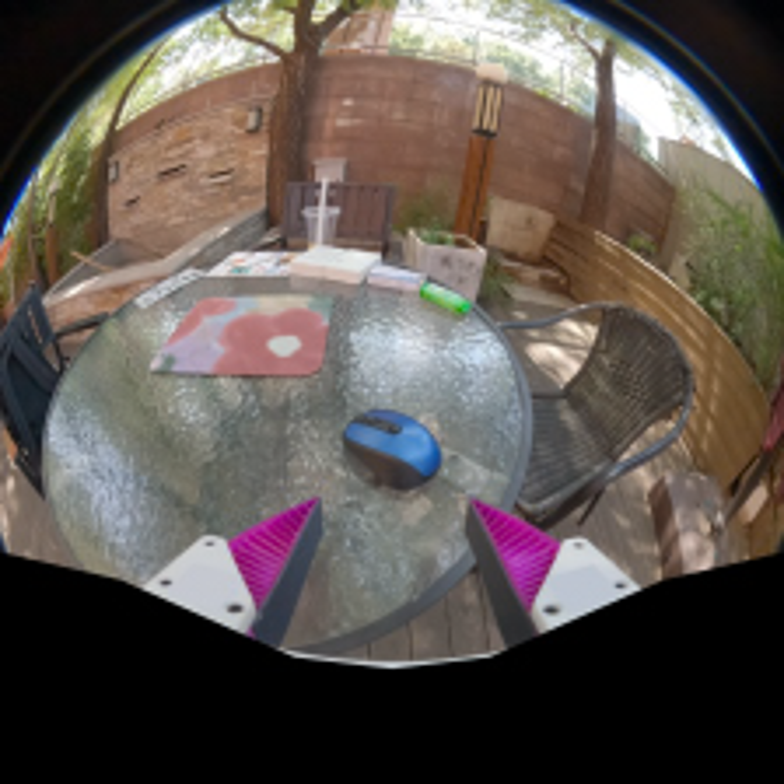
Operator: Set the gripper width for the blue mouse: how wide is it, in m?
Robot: 0.058
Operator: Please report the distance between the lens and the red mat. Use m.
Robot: 0.389
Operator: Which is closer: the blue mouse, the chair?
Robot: blue mouse
